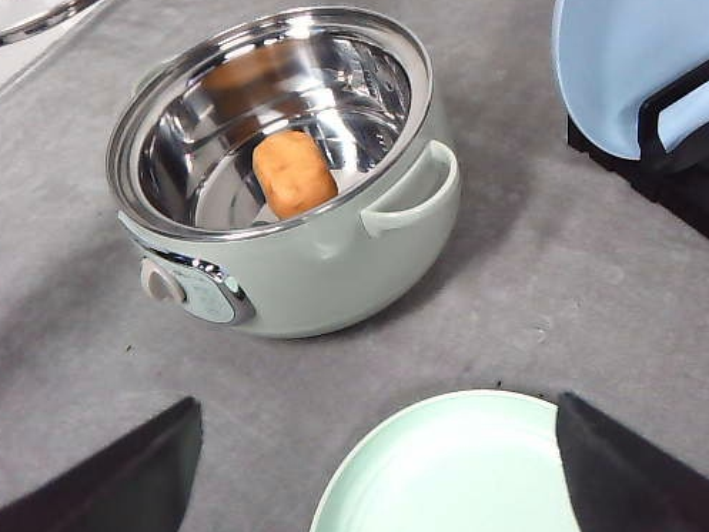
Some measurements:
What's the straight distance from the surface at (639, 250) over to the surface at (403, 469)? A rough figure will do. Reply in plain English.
Going straight from the surface at (639, 250) to the surface at (403, 469) covers 23 centimetres.

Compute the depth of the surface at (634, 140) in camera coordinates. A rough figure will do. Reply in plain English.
As far as I can tell, the surface at (634, 140) is 48 centimetres from the camera.

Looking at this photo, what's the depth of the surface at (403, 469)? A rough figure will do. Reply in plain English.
In camera coordinates, the surface at (403, 469) has a depth of 40 centimetres.

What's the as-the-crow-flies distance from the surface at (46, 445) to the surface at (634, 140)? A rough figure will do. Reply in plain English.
The surface at (46, 445) and the surface at (634, 140) are 50 centimetres apart.

